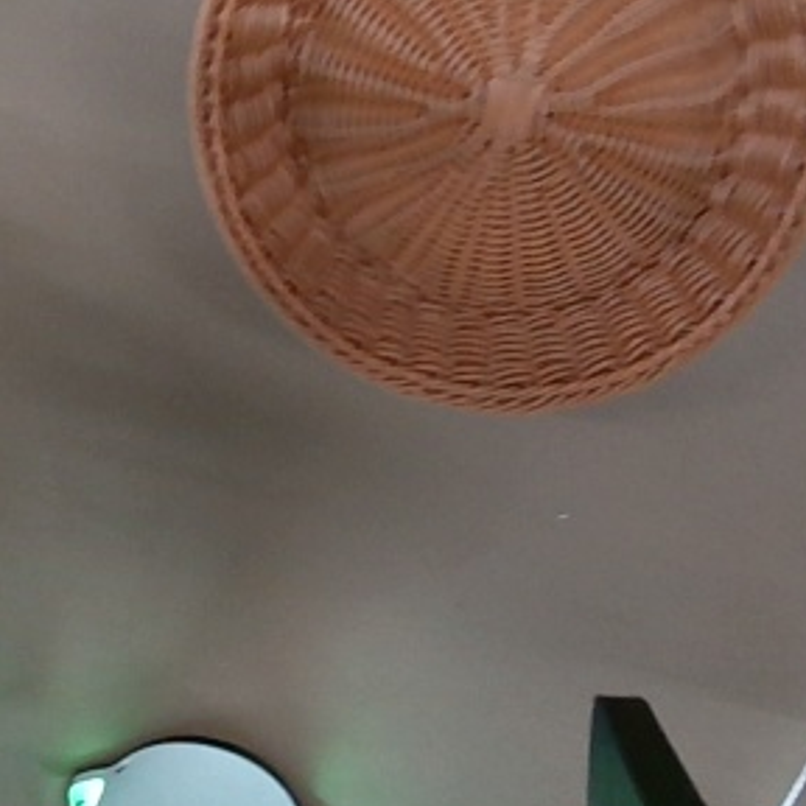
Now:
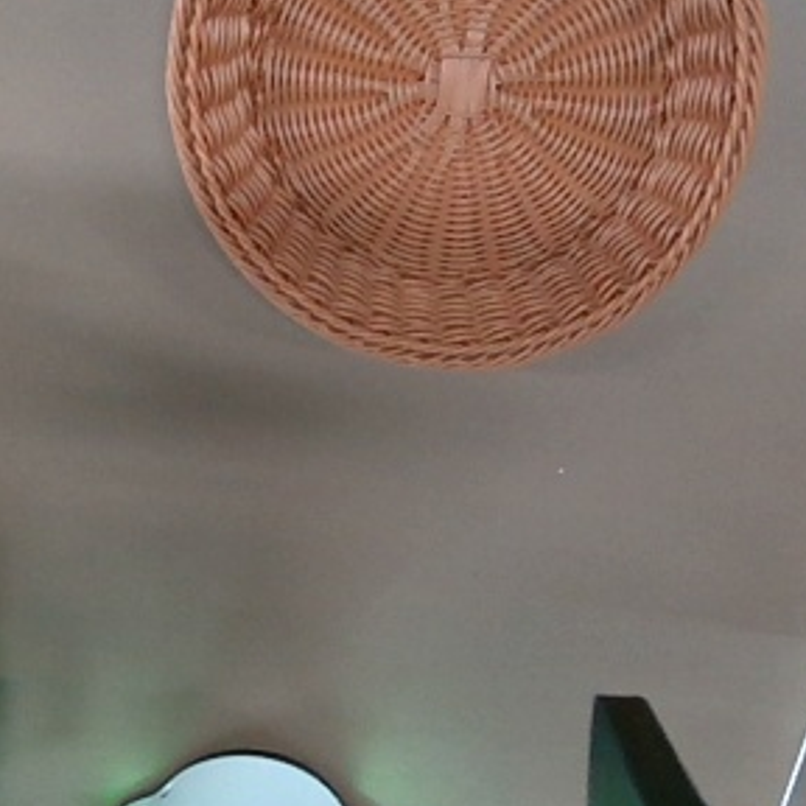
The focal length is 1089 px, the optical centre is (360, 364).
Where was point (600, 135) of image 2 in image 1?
[652, 181]
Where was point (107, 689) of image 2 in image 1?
[75, 659]
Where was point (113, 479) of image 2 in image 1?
[100, 458]
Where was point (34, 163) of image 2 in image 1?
[51, 128]
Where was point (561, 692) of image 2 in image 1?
[531, 730]
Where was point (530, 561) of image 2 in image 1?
[518, 600]
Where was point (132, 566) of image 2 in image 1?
[112, 545]
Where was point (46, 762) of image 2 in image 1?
[7, 718]
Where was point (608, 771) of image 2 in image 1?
on the gripper
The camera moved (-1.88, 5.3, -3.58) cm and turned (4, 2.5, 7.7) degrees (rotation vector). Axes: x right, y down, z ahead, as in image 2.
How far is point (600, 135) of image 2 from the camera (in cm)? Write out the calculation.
In image 1: (652, 181)
Lens distortion: small
Without the rotation = (652, 181) rotated by (-4, -2.5, -7.7) degrees = (578, 226)
Parallax in y = 226 − 135 = 91 px
Pixels from centre = 226 − 364 = -138 px
Depth = (focal length × move down − pixels from centre × move ahead) / parallax = (1089 × 5.3 − (-138) × (-3.58)) / 91 = (5771.7 − 494.04) / 91 = 5277.66 / 91 = 58.0 cm
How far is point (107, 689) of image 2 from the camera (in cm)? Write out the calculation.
In image 1: (75, 659)
Lens distortion: small
Without the rotation = (75, 659) rotated by (-4, -2.5, -7.7) degrees = (66, 787)
Parallax in y = 787 − 689 = 98 px
Pixels from centre = 787 − 364 = 423 px
Depth = (focal length × move down − pixels from centre × move ahead) / parallax = (1089 × 5.3 − 423 × (-3.58)) / 98 = (5771.7 − (-1514.34)) / 98 = 7286.04 / 98 = 74.3 cm
